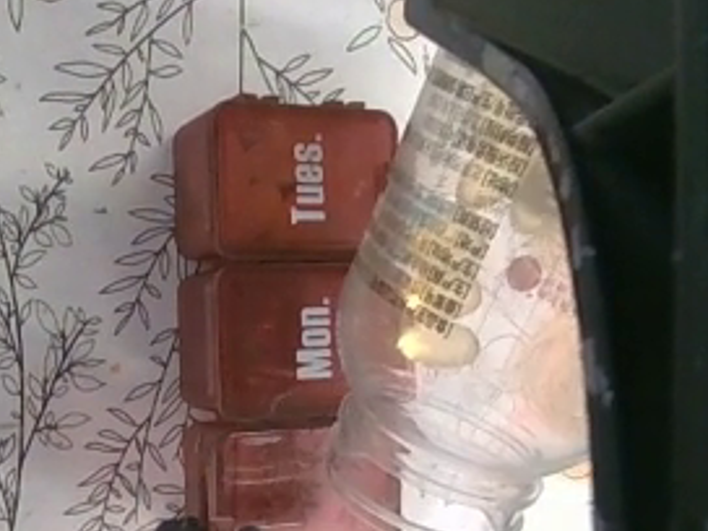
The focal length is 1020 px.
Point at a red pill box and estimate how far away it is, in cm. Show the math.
Position in the image: (274, 180)
Opposite edges: (286, 105), (286, 256)
Size in the image = 256 - 105 = 151 px
Real size: about 2.6 cm
Depth = focal length * real size / size in the image = 1020 * 2.6 / 151 = 17.6 cm
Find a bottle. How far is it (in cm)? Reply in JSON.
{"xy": [464, 412], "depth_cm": 14.3}
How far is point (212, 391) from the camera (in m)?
0.179
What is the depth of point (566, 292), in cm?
13.4
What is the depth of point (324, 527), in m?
0.182
